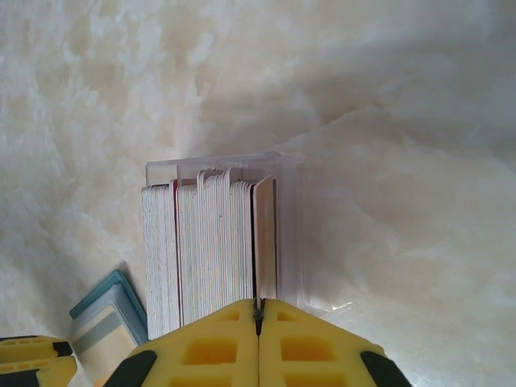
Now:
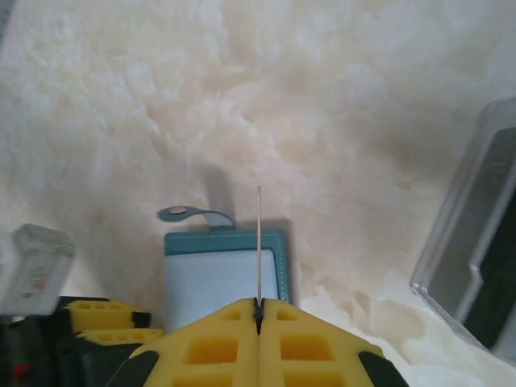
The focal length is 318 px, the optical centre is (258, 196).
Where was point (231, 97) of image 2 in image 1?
[74, 200]
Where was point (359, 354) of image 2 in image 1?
on the gripper
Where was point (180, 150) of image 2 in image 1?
[62, 245]
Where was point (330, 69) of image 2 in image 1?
[111, 165]
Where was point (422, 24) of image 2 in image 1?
[140, 122]
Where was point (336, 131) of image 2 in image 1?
[125, 206]
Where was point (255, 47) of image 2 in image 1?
[75, 162]
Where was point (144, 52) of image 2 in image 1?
[27, 182]
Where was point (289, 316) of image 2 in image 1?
on the gripper
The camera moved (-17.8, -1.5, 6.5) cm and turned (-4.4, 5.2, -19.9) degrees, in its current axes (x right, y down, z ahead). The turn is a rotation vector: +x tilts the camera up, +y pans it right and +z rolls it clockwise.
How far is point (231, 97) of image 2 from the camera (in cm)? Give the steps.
In image 1: (74, 200)
Lens distortion: small
Without the rotation = (74, 200) rotated by (4.4, -5.2, 19.9) degrees = (47, 103)
Shift in x = 47 - 231 = -184 px
Pixels from centre = 47 - 258 = -211 px
Depth = (focal length * move right - pixels from centre * move ahead) / shift = (318 * (-17.8) - (-211) * 6.5) / (-184) = (-5660.4 - (-1371.5)) / (-184) = -4288.9 / (-184) = 23.3 cm
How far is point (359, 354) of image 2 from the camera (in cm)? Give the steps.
In image 1: it moves with the camera, so can't triangulate
Estimated depth ≈ 6.1 cm
